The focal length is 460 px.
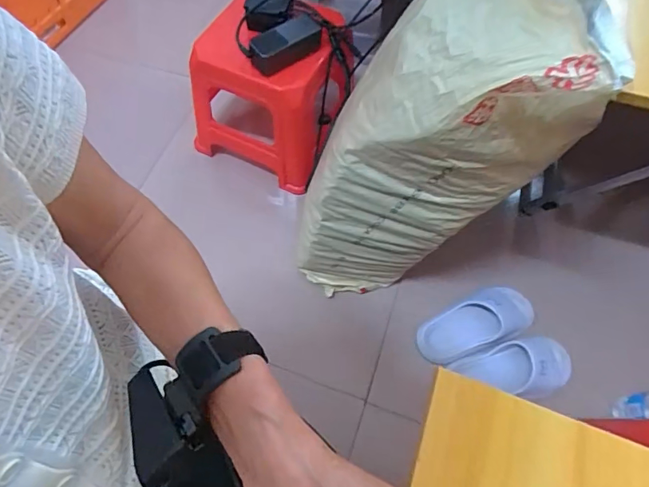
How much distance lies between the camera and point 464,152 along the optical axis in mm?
519

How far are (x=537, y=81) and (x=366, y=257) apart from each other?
0.462 metres

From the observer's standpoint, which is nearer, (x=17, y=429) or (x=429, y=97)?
(x=17, y=429)

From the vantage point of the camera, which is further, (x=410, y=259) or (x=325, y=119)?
(x=325, y=119)

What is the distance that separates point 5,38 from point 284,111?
2.163ft

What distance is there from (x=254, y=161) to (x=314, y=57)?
0.257 m

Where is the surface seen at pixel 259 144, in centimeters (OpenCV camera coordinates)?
(-13.4, -20.5, 93.0)

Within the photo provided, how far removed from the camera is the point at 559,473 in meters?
0.342

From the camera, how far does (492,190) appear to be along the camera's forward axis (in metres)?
0.601

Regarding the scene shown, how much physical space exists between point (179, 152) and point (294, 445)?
3.132ft

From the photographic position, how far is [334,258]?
2.777ft

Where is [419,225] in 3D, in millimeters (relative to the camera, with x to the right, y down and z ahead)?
(138, -28, 691)

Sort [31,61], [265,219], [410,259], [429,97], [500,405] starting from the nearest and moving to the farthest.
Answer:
[31,61] → [500,405] → [429,97] → [410,259] → [265,219]

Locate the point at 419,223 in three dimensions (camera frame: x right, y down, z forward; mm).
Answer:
(137, -32, 684)

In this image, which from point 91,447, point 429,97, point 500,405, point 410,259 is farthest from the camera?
point 410,259

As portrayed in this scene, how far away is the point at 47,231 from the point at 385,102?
41.5cm

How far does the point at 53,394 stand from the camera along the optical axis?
0.281 metres

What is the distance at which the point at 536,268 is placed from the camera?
0.989 m

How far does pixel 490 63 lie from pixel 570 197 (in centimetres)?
65.1

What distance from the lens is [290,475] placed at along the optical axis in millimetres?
231

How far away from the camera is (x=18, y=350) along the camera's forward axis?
24.7cm

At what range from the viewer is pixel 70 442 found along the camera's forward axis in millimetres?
308

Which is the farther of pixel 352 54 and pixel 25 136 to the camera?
pixel 352 54
